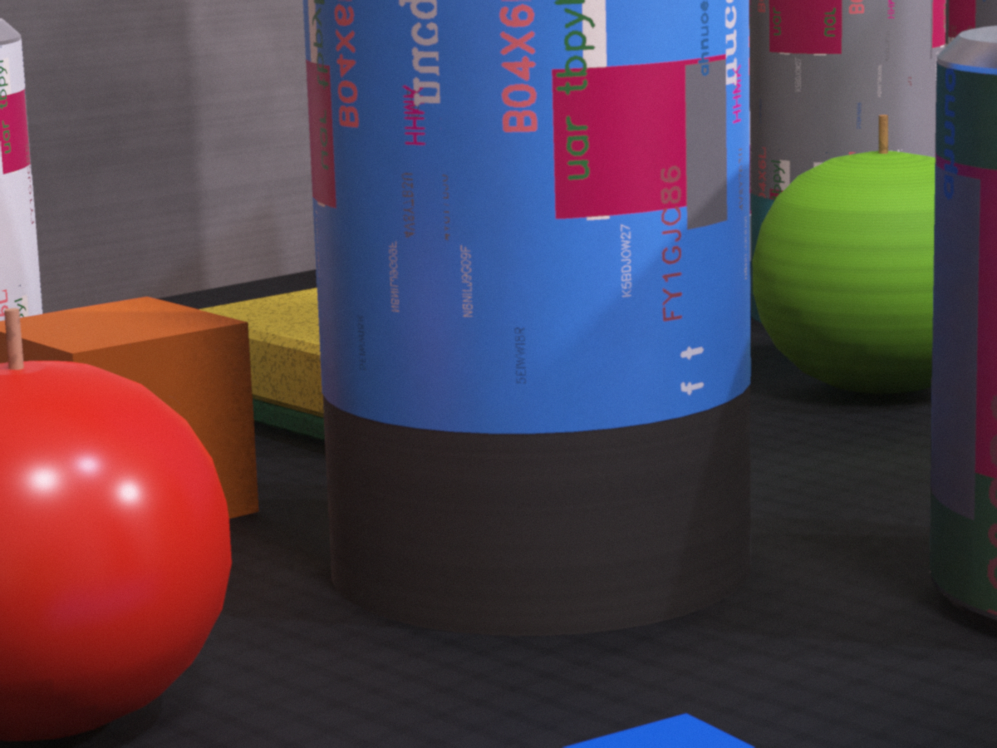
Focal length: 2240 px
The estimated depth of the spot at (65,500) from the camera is 36 cm.
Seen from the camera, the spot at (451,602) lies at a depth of 43 cm.
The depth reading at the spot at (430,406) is 42 cm.
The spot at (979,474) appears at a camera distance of 42 cm.
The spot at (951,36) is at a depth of 88 cm.
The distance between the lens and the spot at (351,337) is 43 cm.
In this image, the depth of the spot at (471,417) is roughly 42 cm.
